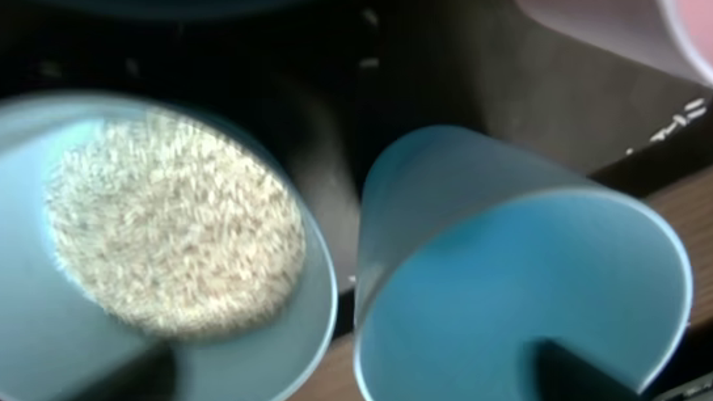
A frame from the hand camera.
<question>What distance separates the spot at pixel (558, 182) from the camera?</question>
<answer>3.3 inches</answer>
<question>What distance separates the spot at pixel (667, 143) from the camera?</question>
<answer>6.7 inches</answer>
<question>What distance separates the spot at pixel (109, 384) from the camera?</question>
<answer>2.7 inches</answer>
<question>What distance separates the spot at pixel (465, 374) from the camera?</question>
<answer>4.8 inches</answer>
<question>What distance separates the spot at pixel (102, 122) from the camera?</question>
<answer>5.4 inches</answer>
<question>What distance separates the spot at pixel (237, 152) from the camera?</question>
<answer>5.6 inches</answer>
